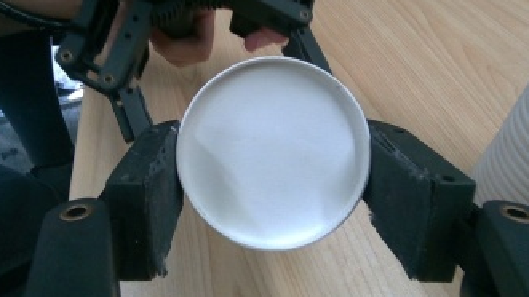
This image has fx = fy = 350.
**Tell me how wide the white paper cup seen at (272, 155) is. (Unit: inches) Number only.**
2.0

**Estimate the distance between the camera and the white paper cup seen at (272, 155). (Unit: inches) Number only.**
3.7

